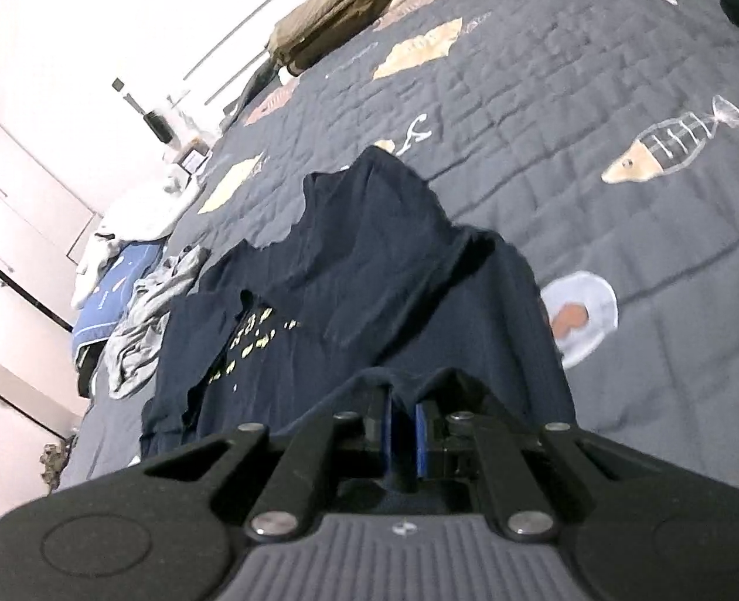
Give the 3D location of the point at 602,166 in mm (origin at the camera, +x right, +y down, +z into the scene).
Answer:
(185, -108, 301)

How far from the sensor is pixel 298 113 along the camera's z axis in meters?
1.021

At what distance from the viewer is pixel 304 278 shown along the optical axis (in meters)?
0.436

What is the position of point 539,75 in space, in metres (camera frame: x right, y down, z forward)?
(0.196, -0.266, 0.435)

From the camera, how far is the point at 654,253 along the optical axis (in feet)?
0.757

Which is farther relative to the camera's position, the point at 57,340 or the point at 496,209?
the point at 57,340

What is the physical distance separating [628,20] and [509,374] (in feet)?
1.532

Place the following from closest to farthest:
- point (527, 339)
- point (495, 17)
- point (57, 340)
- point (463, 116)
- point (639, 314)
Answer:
point (639, 314) → point (527, 339) → point (463, 116) → point (495, 17) → point (57, 340)

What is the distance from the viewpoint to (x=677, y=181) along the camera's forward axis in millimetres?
242

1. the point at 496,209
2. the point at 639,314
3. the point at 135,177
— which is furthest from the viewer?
the point at 135,177

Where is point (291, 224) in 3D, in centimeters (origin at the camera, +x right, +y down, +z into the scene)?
(-11.2, -10.7, 60.9)

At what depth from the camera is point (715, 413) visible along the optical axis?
158 millimetres

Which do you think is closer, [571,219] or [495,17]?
[571,219]

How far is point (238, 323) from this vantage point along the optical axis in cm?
50.3

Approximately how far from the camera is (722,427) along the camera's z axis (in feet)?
0.500

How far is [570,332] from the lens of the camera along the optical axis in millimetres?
244

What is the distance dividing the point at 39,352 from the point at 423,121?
218.5 centimetres

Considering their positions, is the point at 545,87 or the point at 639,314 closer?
the point at 639,314

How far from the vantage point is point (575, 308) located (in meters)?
0.251

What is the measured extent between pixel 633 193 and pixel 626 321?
10.9 centimetres

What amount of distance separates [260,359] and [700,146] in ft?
1.430

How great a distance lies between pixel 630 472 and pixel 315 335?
1.127ft

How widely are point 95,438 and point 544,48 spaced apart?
966 mm
